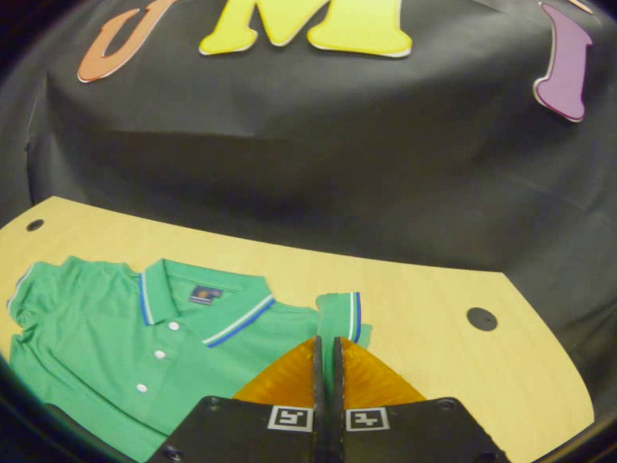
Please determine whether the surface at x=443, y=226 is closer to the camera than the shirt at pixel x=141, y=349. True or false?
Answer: False.
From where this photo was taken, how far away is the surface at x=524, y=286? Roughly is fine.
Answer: 37 cm.
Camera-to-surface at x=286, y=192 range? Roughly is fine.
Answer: 39 cm.
